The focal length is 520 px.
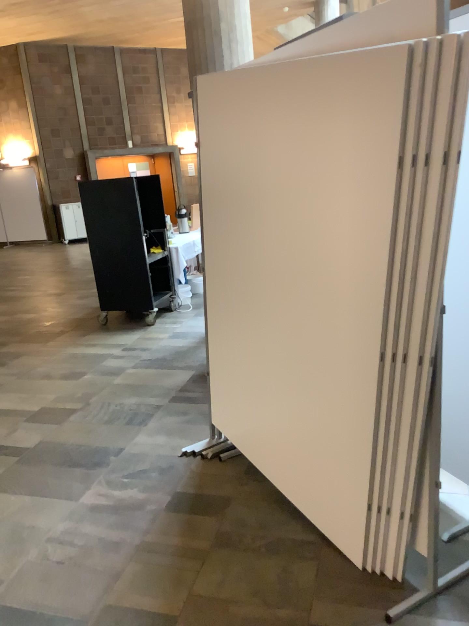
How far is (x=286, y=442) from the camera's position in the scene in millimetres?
2273

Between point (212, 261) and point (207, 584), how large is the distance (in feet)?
4.59

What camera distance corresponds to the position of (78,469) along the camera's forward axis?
9.33ft

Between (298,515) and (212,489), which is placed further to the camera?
(212,489)

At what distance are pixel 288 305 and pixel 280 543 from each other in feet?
3.25

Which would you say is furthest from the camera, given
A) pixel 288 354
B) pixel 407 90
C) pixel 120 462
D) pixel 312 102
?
pixel 120 462

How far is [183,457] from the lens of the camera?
2.85m

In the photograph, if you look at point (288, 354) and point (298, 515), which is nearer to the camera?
point (288, 354)

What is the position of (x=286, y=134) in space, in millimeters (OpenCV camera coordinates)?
(179, -628, 1844)

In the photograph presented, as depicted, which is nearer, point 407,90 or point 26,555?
point 407,90

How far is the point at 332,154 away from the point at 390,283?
0.46m

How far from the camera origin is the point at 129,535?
228 cm

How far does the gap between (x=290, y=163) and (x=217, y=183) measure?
0.54 m

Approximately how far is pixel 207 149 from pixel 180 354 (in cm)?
248

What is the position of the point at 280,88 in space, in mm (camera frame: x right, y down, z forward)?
(159, -779, 1809)

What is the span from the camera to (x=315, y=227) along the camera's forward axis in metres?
1.81

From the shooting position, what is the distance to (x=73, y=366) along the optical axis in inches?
175

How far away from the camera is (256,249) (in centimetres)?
216

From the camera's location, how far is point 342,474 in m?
1.96

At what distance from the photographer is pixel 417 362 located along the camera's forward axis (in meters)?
1.60

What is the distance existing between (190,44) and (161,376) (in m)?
2.66

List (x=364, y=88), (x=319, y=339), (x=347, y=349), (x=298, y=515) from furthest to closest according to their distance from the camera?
(x=298, y=515) > (x=319, y=339) > (x=347, y=349) > (x=364, y=88)

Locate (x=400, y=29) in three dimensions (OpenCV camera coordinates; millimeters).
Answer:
(471, -802, 1476)
